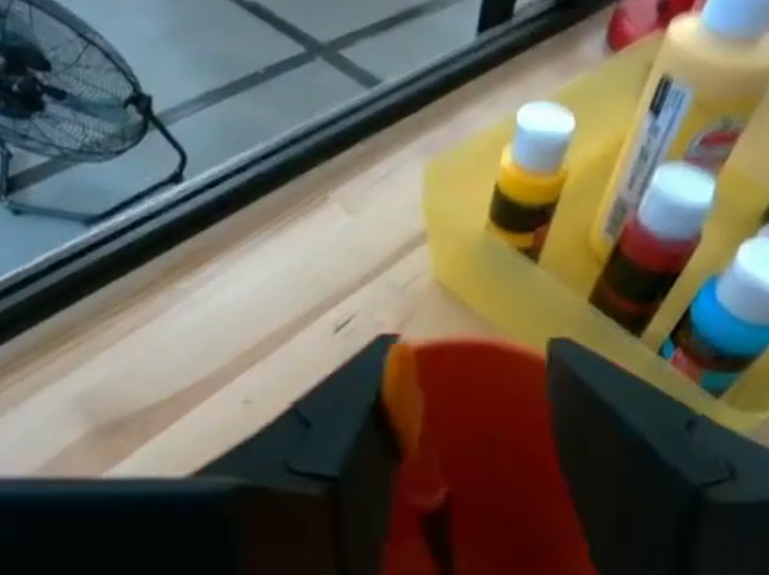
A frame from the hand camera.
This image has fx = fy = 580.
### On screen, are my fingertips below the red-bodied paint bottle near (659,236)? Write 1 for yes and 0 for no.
1

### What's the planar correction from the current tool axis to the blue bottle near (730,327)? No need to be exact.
11 cm to the right / 4 cm down

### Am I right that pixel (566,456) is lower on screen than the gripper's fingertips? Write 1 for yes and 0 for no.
1

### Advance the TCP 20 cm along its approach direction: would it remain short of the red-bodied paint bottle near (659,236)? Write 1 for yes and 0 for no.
0

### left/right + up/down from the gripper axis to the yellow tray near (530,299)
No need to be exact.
4 cm to the right / 5 cm down

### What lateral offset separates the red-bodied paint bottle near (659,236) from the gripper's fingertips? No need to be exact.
9 cm to the right

